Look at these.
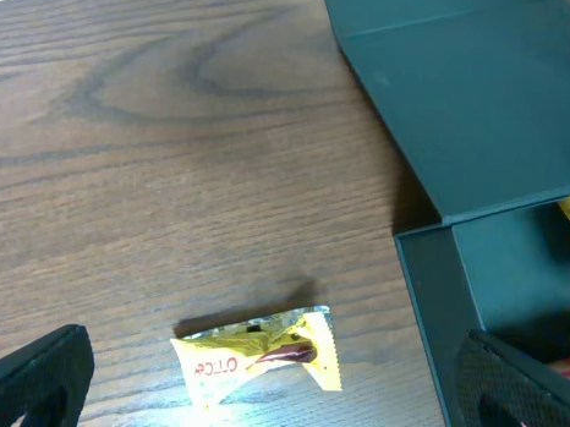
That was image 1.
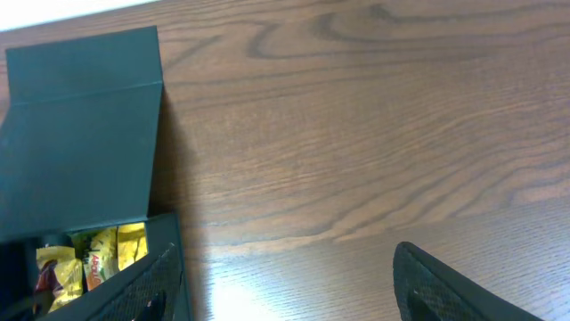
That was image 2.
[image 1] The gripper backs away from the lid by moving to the left.
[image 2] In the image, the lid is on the left.
